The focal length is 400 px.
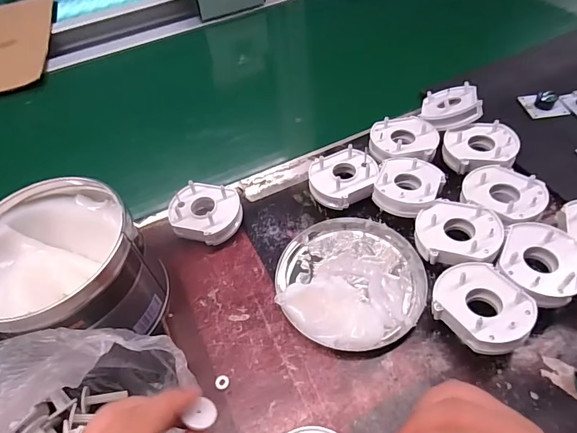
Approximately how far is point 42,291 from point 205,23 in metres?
0.584

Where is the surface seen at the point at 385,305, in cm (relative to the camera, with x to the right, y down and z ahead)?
(8.3, 7.6, 34.4)

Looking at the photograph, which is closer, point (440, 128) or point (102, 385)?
point (102, 385)

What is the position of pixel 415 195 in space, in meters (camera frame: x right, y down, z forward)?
(0.118, -0.020, 0.376)

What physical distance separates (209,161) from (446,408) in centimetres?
75.6

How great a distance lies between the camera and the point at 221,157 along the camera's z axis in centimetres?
90.2

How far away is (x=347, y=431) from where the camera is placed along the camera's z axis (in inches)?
11.51

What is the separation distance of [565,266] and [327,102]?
2.076 ft

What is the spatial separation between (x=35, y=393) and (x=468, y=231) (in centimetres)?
35.4

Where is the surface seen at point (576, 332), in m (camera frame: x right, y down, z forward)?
(0.229, 0.092, 0.321)

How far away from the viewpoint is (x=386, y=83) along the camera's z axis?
0.796 metres

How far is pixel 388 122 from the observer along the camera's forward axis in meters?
0.446

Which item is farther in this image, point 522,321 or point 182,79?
point 182,79

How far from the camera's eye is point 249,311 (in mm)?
358

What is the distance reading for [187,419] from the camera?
22.5 centimetres

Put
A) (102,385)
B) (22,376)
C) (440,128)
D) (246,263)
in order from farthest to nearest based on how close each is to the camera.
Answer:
(440,128)
(246,263)
(102,385)
(22,376)

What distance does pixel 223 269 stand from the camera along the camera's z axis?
388 mm

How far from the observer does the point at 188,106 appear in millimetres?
823

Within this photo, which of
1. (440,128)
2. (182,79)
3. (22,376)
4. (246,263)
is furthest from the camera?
(182,79)

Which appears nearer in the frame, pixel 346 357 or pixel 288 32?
pixel 346 357

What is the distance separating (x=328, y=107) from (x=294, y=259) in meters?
0.570

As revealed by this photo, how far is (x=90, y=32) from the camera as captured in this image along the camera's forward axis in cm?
78.4

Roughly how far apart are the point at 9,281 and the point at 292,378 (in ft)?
0.758
